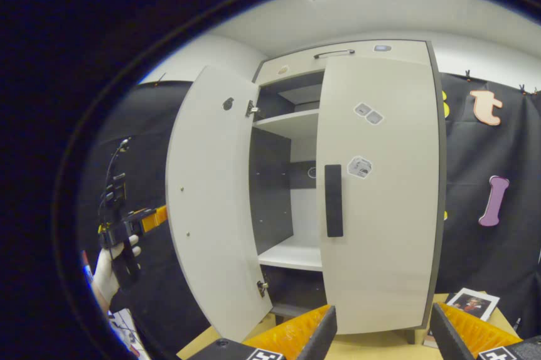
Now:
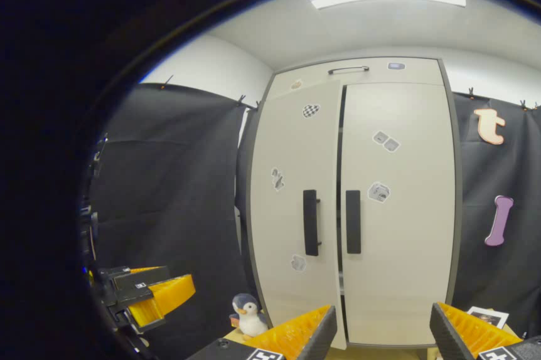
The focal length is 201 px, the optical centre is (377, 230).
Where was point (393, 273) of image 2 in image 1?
[375, 249]
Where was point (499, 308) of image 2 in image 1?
[490, 292]
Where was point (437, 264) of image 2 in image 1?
[421, 241]
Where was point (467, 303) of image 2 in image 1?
[457, 284]
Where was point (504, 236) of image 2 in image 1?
[499, 217]
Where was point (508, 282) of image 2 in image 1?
[502, 265]
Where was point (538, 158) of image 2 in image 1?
[536, 142]
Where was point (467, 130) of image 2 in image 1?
[462, 110]
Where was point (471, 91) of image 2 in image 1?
[467, 73]
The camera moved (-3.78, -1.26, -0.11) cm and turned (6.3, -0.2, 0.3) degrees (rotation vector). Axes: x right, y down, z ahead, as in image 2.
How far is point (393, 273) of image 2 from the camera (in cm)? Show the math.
Same point in image 1: (375, 249)
Lens distortion: too large to triangulate
Estimated depth ≈ 44.3 cm
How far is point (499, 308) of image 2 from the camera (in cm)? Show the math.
Same point in image 1: (490, 292)
Lens distortion: too large to triangulate
Estimated depth ≈ 98.6 cm
